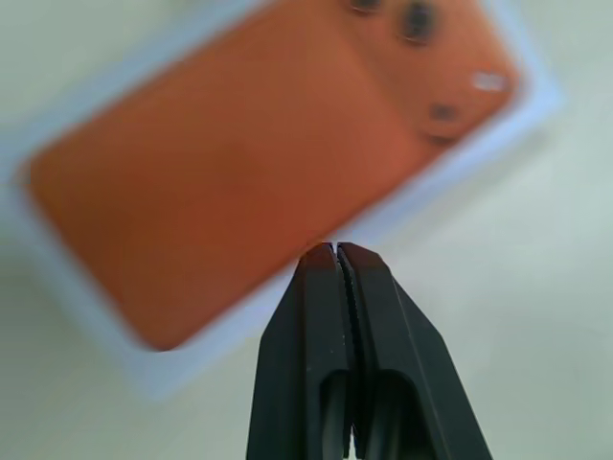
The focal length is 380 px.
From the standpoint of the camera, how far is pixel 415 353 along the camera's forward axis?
6.2 centimetres

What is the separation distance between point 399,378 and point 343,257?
0.031m

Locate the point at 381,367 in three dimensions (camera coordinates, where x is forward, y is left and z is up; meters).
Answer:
(0.058, -0.012, -0.021)

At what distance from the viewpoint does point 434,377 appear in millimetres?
60

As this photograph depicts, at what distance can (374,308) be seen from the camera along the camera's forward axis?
0.068 m

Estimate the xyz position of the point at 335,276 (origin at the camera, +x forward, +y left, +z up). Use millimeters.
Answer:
(76, -7, -9)

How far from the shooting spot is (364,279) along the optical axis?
7.4cm

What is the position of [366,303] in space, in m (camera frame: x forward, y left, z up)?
(0.068, -0.012, -0.013)

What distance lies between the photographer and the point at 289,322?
6.8cm

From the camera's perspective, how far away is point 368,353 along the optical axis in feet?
0.200

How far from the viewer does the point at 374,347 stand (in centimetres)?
6.1

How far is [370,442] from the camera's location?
6.5 cm

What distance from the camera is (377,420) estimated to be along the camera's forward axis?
62 mm
